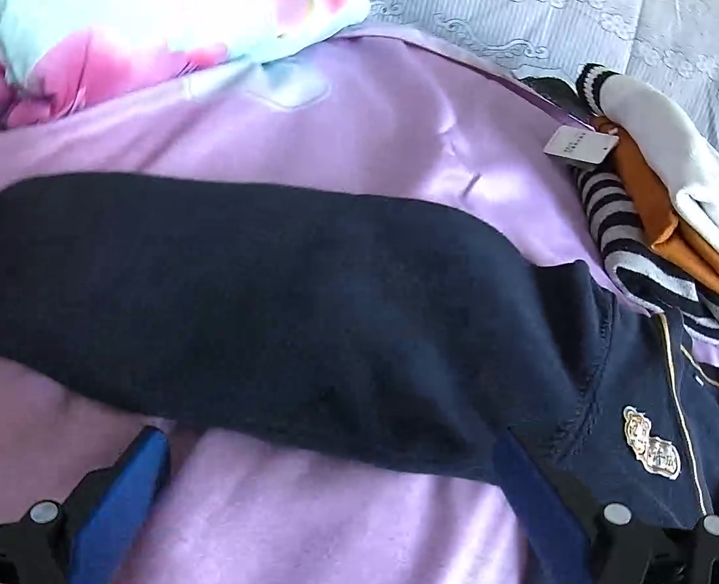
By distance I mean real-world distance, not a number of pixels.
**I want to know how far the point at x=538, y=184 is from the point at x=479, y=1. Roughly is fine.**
approx. 37 cm

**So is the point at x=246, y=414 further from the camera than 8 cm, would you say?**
yes

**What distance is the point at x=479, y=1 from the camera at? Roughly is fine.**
approx. 46 cm

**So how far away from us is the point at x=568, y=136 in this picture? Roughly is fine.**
approx. 38 cm

